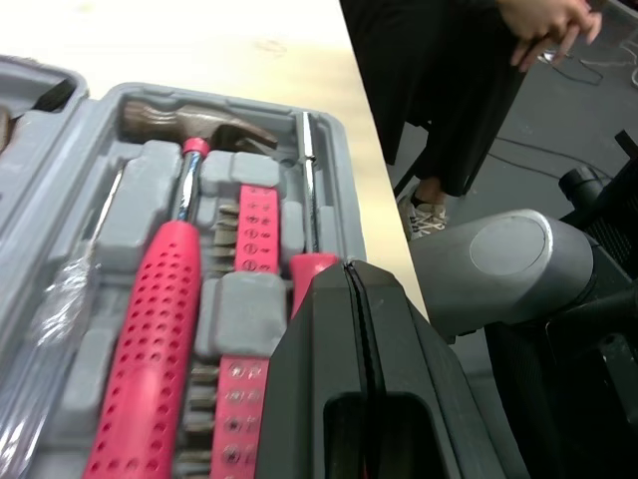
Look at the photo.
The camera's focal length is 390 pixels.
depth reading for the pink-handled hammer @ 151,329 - 12.4 cm.
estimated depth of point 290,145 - 21.3 cm.
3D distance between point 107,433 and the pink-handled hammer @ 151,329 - 3.0 cm.
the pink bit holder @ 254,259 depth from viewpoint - 15.0 cm.
